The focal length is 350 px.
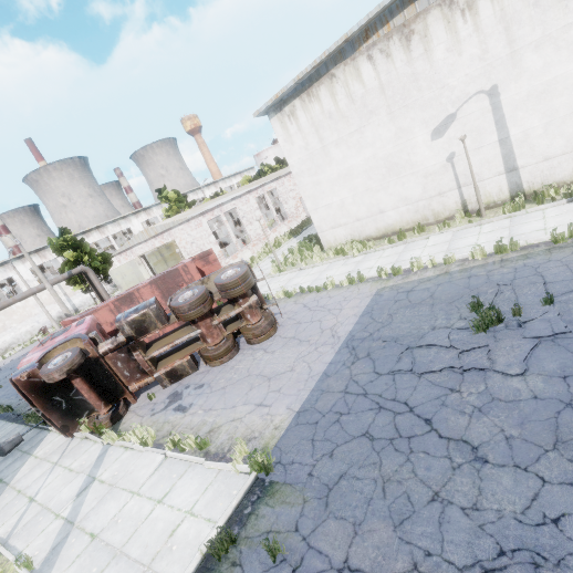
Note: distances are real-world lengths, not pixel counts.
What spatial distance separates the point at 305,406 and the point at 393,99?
43.4 feet

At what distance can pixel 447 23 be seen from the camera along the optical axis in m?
12.9

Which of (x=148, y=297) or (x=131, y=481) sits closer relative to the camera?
(x=131, y=481)

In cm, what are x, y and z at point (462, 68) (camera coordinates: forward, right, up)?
(1325, 662, 817)

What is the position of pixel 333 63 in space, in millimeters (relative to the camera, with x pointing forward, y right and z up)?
(15432, 2051, 9621)

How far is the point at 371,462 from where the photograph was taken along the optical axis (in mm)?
5905

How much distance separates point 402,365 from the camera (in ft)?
25.8

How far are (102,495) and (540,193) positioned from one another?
17.6 meters

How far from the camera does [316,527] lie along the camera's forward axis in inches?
208

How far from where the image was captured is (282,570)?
4861 millimetres

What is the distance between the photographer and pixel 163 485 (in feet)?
25.6

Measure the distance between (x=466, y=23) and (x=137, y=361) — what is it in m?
16.4

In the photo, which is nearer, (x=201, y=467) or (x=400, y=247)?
(x=201, y=467)

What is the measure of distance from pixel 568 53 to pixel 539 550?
581 inches

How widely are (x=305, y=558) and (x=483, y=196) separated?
14.9 m

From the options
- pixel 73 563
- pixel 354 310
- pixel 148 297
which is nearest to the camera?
pixel 73 563

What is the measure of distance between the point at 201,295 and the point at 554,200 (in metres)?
13.0

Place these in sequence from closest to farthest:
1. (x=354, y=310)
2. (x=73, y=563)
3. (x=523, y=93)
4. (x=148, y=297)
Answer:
1. (x=73, y=563)
2. (x=354, y=310)
3. (x=523, y=93)
4. (x=148, y=297)

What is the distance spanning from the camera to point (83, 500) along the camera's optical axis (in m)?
8.59

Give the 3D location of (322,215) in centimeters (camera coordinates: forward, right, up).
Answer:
(1913, 196, 384)

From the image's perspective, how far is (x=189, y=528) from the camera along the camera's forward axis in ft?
20.8

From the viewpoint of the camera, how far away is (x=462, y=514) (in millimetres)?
4528
